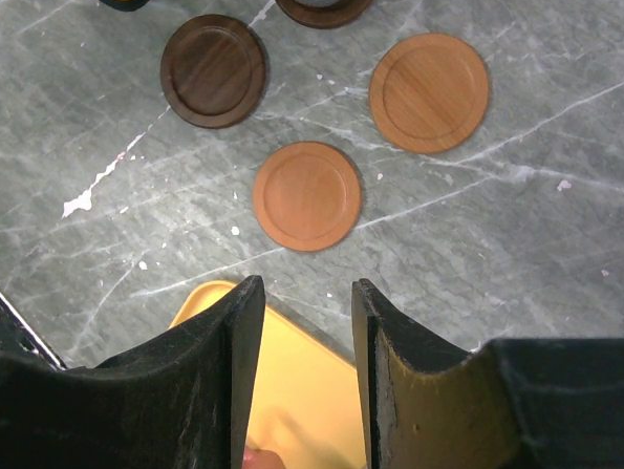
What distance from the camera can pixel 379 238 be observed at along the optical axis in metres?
0.339

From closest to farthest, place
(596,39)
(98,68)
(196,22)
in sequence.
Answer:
(596,39) < (196,22) < (98,68)

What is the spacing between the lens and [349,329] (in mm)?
353

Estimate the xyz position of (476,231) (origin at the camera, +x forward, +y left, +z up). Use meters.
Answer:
(0.325, -0.132, 0.002)

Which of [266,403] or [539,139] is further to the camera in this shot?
[266,403]

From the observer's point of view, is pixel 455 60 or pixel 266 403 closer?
pixel 455 60

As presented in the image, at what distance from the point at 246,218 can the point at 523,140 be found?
23.1 centimetres

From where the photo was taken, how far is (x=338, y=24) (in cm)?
31.8

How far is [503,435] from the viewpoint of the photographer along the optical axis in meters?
0.033

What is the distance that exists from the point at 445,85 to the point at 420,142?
1.81 inches

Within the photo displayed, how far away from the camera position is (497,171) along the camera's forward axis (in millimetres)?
317

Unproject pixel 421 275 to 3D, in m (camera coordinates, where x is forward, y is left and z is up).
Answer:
(0.337, -0.090, -0.034)

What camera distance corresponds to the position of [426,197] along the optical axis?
1.078 feet

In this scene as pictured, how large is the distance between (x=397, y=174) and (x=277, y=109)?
0.112m

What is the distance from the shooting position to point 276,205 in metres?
0.344

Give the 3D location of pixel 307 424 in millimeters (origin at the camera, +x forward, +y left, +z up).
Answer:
(368, 4, -170)

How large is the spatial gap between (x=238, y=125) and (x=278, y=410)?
0.831 feet

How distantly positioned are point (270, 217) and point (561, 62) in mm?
253

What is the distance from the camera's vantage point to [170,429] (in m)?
0.062

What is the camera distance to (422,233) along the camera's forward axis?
1.092ft

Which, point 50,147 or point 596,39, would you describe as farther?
point 50,147

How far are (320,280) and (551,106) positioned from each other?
22.6 cm

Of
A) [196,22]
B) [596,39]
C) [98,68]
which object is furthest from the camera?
[98,68]
